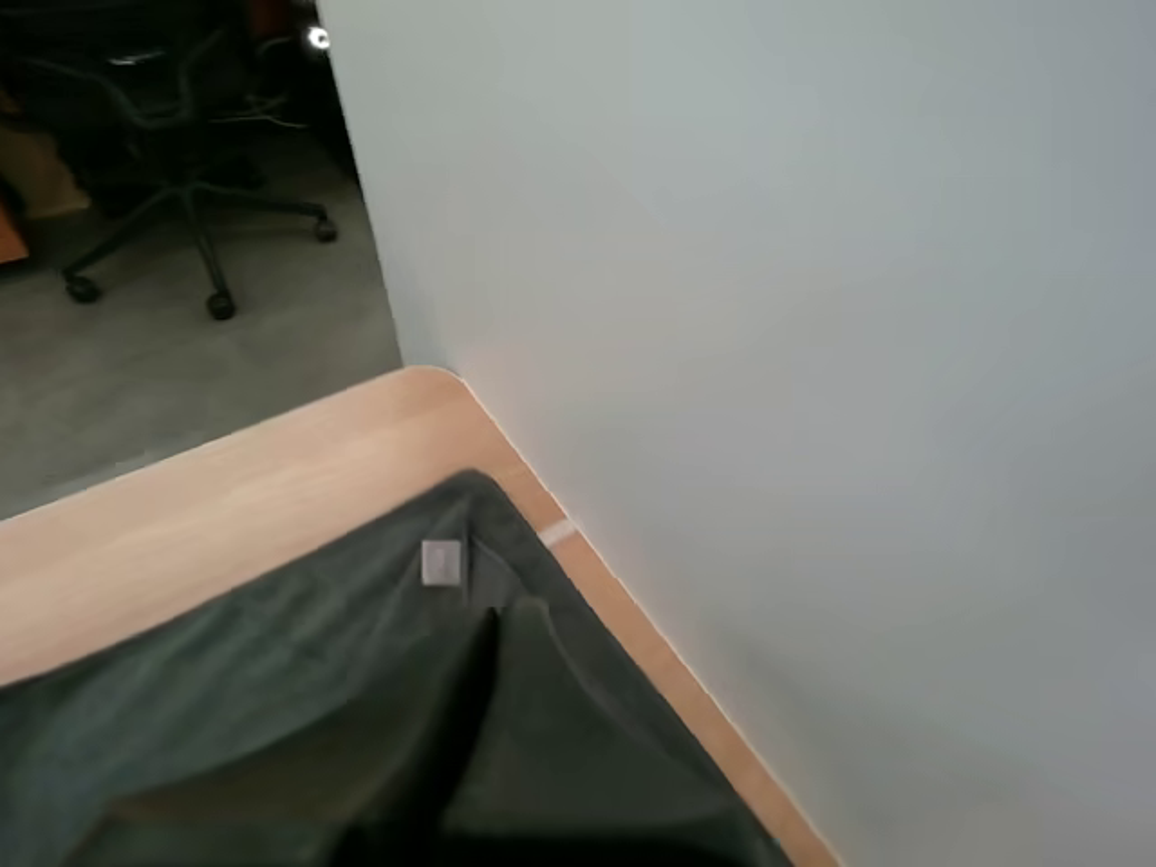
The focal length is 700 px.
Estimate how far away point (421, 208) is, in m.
0.505
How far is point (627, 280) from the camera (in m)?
0.309
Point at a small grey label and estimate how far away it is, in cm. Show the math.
Pixel: (439, 551)
Opposite edges: (441, 540), (441, 586)
Apparent span = 586 - 540 = 46 px
Physical span: about 3.2 cm
Depth = focal length * physical span / apparent span = 700 * 3.2 / 46 = 48.7 cm
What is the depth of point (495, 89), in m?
0.332
